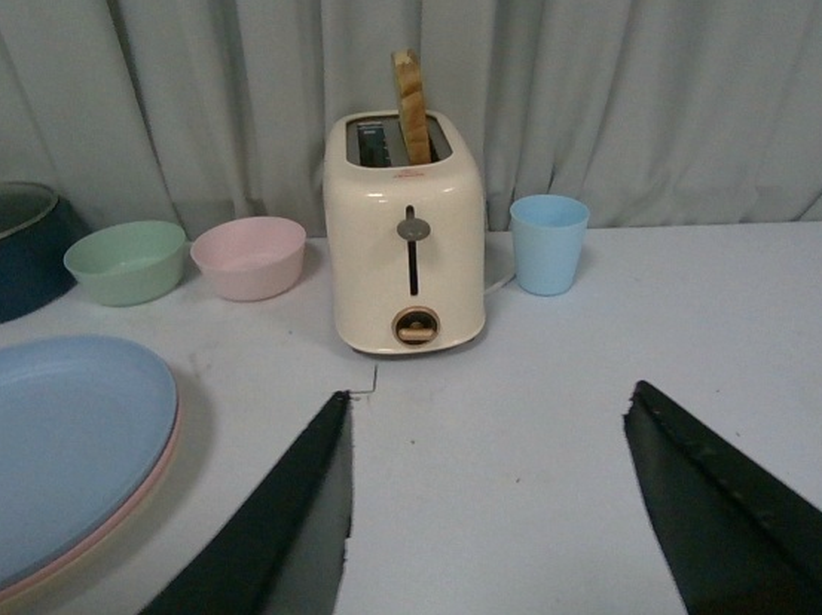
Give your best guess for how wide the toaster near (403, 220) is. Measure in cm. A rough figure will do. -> 12
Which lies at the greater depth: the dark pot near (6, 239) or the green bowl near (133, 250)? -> green bowl
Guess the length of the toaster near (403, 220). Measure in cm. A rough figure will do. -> 19
